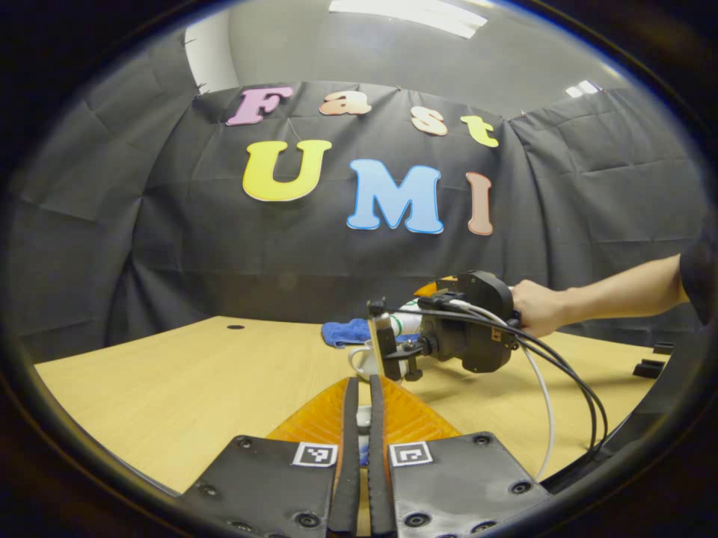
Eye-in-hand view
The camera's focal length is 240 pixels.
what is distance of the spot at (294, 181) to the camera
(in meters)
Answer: ~0.835 m.
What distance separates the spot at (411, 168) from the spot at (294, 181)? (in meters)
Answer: ~0.474 m.
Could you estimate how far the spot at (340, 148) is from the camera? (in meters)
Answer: ~0.867 m.
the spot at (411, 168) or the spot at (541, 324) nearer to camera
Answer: The spot at (541, 324).
